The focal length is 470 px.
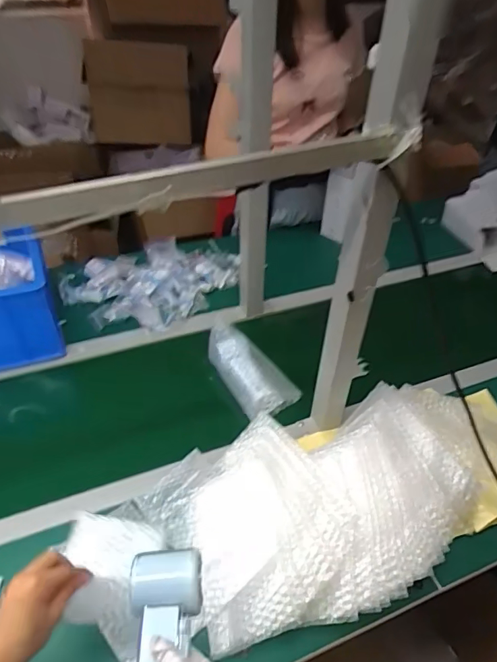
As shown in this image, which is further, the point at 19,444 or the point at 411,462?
the point at 19,444

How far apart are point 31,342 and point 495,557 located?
0.84 metres

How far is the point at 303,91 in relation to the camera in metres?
1.14

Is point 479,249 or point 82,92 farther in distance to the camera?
point 82,92

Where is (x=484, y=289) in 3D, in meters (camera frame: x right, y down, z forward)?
(0.739, -0.119, 1.479)

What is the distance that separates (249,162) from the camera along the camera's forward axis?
0.45 m

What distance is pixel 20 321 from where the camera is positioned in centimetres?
85.1

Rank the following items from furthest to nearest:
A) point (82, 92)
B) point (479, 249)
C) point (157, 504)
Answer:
point (82, 92) > point (479, 249) > point (157, 504)

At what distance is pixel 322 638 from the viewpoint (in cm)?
52.3

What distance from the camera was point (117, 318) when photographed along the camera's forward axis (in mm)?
973

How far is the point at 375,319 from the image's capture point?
1629 mm

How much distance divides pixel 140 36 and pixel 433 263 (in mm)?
1620

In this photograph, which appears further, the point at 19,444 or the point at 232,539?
the point at 19,444

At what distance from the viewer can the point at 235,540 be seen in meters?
0.59

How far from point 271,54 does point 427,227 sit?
606mm

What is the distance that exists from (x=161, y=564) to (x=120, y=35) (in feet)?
7.53

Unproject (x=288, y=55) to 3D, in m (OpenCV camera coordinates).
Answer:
(0.086, -0.556, 1.087)

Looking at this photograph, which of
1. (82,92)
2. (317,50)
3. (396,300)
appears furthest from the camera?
(82,92)

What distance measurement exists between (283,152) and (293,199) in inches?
32.70

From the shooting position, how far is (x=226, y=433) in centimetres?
81.6

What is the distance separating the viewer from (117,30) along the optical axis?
86.29 inches

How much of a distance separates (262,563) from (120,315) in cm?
59.3

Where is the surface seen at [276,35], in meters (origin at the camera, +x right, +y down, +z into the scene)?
(0.056, -0.549, 1.006)
